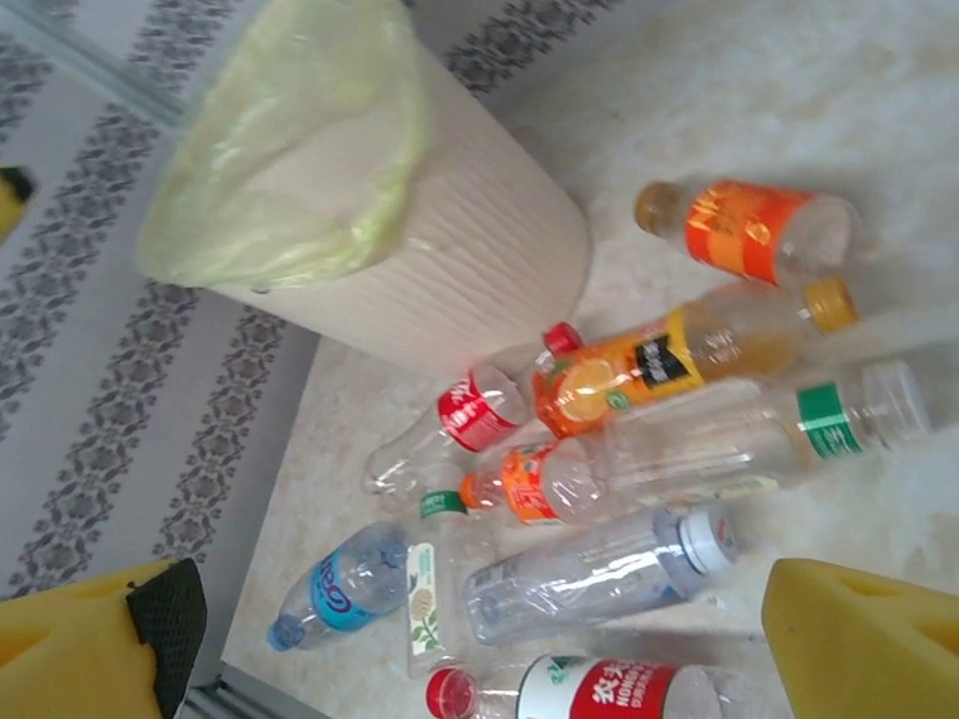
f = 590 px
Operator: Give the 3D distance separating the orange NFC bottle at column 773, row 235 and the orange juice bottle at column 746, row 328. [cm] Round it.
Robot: 5 cm
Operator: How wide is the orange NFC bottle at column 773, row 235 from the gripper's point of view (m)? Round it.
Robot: 0.06 m
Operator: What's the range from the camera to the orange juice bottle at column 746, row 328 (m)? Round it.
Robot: 0.34 m
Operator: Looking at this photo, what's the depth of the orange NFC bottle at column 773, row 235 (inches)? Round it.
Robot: 13 in
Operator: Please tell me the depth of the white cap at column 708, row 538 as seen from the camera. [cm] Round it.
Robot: 31 cm
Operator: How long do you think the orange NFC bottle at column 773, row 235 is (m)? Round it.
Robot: 0.15 m
